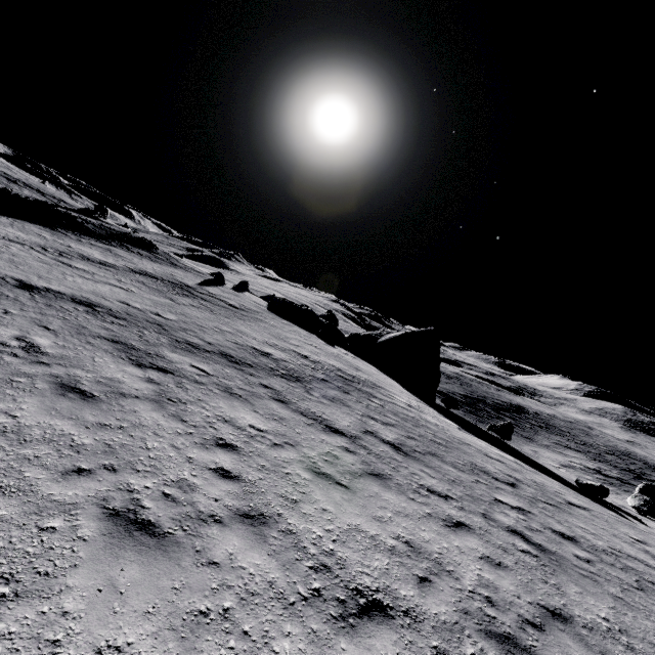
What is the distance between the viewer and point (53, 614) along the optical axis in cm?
321

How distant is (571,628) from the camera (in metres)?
5.79

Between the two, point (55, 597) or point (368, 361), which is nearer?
point (55, 597)

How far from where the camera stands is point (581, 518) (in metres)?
11.2

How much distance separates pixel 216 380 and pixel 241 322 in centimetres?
1180

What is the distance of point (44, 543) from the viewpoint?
3.80 metres

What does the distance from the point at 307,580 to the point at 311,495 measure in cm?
201

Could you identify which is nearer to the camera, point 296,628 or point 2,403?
point 296,628

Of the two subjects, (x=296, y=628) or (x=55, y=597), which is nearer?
(x=55, y=597)

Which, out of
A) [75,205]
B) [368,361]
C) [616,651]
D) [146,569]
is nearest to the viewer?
[146,569]

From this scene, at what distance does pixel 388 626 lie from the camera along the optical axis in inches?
176

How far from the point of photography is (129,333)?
39.4 ft

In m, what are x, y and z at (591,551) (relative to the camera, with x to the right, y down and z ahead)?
(7.22, 6.13, 8.98)

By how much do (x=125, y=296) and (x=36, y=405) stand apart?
12836 mm

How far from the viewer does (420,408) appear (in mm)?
19594

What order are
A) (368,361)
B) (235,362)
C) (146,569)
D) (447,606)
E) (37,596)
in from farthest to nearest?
(368,361) → (235,362) → (447,606) → (146,569) → (37,596)

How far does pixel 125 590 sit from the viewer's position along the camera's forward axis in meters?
3.66

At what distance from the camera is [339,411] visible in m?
12.4

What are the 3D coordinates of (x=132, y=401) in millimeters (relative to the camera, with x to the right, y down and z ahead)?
(-4486, 1707, 7535)

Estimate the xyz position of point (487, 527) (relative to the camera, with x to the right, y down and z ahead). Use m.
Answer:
(3.98, 4.97, 8.13)

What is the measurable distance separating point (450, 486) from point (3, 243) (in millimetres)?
25490

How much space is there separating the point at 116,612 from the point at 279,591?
192 cm

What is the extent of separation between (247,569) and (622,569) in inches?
404
